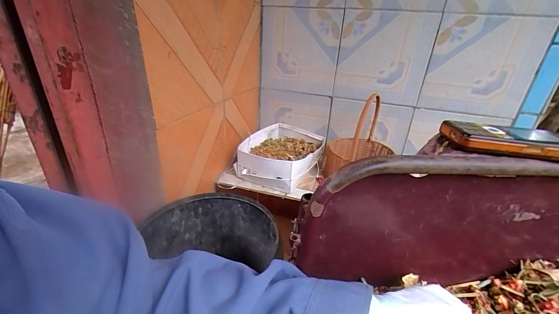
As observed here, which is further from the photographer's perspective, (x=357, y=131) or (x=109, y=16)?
(x=357, y=131)

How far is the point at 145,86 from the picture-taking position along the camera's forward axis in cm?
51.2

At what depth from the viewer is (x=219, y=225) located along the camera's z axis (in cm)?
69.9

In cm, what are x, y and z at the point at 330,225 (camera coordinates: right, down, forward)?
(6.0, 8.1, 30.3)

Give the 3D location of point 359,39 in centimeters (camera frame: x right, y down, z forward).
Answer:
(26.4, -38.6, 85.2)

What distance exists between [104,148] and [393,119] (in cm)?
90.3

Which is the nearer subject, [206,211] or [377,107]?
[206,211]

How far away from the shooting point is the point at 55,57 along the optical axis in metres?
0.473

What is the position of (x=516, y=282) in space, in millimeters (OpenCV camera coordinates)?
(333, 177, 363)

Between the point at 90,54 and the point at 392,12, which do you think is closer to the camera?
the point at 90,54

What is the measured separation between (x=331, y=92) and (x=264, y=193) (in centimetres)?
45.6

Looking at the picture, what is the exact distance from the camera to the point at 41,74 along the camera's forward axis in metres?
0.480

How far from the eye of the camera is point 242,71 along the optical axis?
2.842ft

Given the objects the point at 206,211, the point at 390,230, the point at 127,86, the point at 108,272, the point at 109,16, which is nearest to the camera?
the point at 108,272

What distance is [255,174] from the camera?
804mm

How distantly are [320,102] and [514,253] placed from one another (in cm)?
72.5

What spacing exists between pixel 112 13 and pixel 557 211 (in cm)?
75.4

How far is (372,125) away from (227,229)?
2.105 ft

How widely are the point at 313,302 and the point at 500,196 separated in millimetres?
262

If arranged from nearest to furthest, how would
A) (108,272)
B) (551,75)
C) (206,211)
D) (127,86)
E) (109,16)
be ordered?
1. (108,272)
2. (109,16)
3. (127,86)
4. (206,211)
5. (551,75)

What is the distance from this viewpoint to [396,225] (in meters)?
0.314

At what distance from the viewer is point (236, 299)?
0.247 metres

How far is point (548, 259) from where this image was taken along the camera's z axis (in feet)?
1.238
